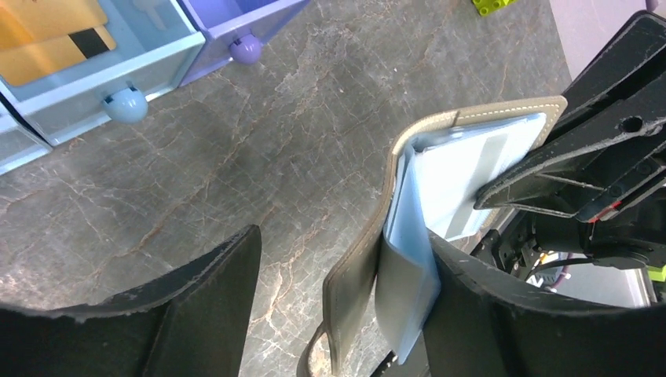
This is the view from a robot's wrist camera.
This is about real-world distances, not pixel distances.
The Euclidean distance from the point at (455, 306) to the point at (181, 335) measures 70 mm.
The Euclidean distance from the point at (169, 219) to the point at (87, 204) measures 42 mm.
The Euclidean distance from the point at (47, 194) to the point at (97, 87) measures 85 mm.
